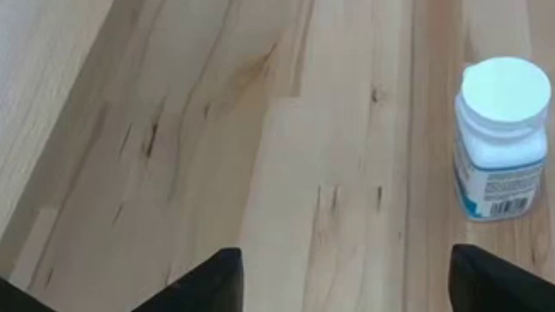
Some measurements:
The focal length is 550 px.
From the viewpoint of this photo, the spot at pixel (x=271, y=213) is 33.4 cm away.
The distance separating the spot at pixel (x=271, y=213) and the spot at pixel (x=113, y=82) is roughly 18.1 cm.
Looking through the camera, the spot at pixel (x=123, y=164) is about 38.2 cm away.
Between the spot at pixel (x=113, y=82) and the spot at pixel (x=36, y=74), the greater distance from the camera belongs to the spot at pixel (x=113, y=82).
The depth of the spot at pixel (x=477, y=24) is 38.4 cm.
